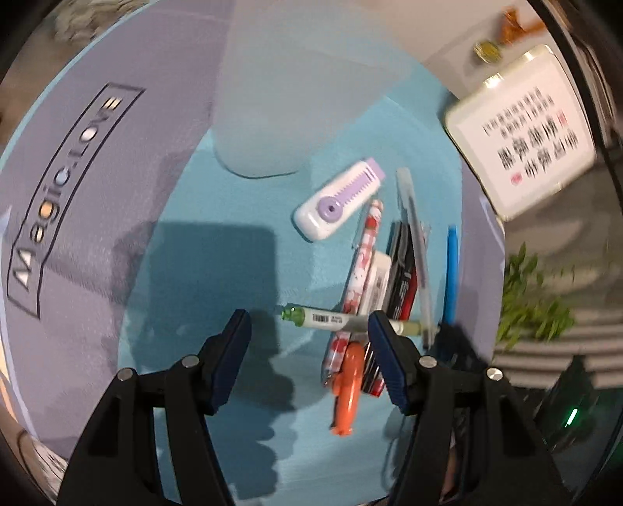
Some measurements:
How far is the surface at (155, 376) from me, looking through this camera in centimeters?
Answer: roughly 6.9 centimeters
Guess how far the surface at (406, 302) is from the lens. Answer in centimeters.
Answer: roughly 17.4 centimeters
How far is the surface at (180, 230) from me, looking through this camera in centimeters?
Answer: roughly 12.4 centimeters
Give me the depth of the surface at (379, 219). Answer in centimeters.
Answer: roughly 17.8 centimeters
